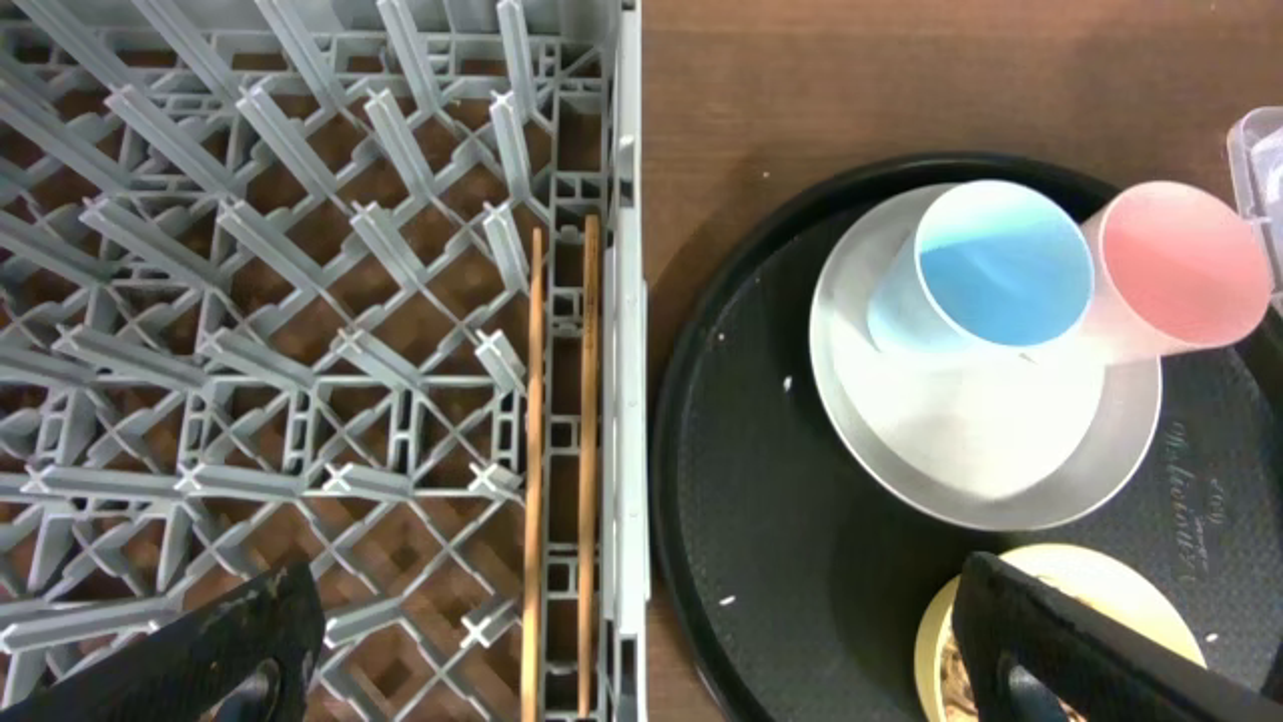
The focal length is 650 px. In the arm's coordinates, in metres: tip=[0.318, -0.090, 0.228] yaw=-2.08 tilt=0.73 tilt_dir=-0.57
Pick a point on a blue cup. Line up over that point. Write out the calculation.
Blue cup: pixel (983, 293)
Spot straight below the gripper: (619, 566)
Gap right in the image ≈ 0.172 m
Gap up in the image ≈ 0.122 m
Image right, in the arm's axes = (cos(yaw), sin(yaw)) = (cos(-2.08), sin(-2.08)) = (-0.487, -0.873)
Image up, in the arm's axes = (-sin(yaw), cos(yaw)) = (0.873, -0.487)
Move = gap right × image right + gap up × image up = 0.172 × (-0.487, -0.873) + 0.122 × (0.873, -0.487) = (0.023, -0.210) m
New position = tip + move = (0.318, -0.090) + (0.023, -0.210) = (0.341, -0.300) m
Length of the move = √(0.023² + (-0.210)²) = 0.211 m
Lined up to begin with (within 0.02 m)? 0.211 ≥ 0.02, so no
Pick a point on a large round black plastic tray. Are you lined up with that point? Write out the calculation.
Large round black plastic tray: pixel (808, 564)
Spot straight below the gripper: (619, 566)
Gap right in the image ≈ 0.096 m
Gap up in the image ≈ -0.001 m
Image right, in the arm's axes = (cos(yaw), sin(yaw)) = (cos(-2.08), sin(-2.08)) = (-0.487, -0.873)
Image up, in the arm's axes = (-sin(yaw), cos(yaw)) = (0.873, -0.487)
Move = gap right × image right + gap up × image up = 0.096 × (-0.487, -0.873) + (-0.001) × (0.873, -0.487) = (-0.048, -0.083) m
New position = tip + move = (0.318, -0.090) + (-0.048, -0.083) = (0.270, -0.173) m
Length of the move = √((-0.048)² + (-0.083)²) = 0.096 m
Lined up (within 0.02 m)? 0.096 ≥ 0.02, so no
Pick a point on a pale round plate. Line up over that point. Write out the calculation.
Pale round plate: pixel (995, 442)
Spot straight below the gripper: (619, 566)
Gap right in the image ≈ 0.200 m
Gap up in the image ≈ 0.060 m
Image right, in the arm's axes = (cos(yaw), sin(yaw)) = (cos(-2.08), sin(-2.08)) = (-0.487, -0.873)
Image up, in the arm's axes = (-sin(yaw), cos(yaw)) = (0.873, -0.487)
Move = gap right × image right + gap up × image up = 0.200 × (-0.487, -0.873) + 0.060 × (0.873, -0.487) = (-0.045, -0.204) m
New position = tip + move = (0.318, -0.090) + (-0.045, -0.204) = (0.273, -0.294) m
Length of the move = √((-0.045)² + (-0.204)²) = 0.209 m
Lined up to begin with (within 0.02 m)? 0.209 ≥ 0.02, so no
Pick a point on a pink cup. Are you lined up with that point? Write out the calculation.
Pink cup: pixel (1177, 253)
Spot straight below the gripper: (619, 566)
Gap right in the image ≈ 0.243 m
Gap up in the image ≈ 0.131 m
Image right, in the arm's axes = (cos(yaw), sin(yaw)) = (cos(-2.08), sin(-2.08)) = (-0.487, -0.873)
Image up, in the arm's axes = (-sin(yaw), cos(yaw)) = (0.873, -0.487)
Move = gap right × image right + gap up × image up = 0.243 × (-0.487, -0.873) + 0.131 × (0.873, -0.487) = (-0.004, -0.276) m
New position = tip + move = (0.318, -0.090) + (-0.004, -0.276) = (0.314, -0.366) m
Length of the move = √((-0.004)² + (-0.276)²) = 0.276 m
Lined up (within 0.02 m)? 0.276 ≥ 0.02, so no
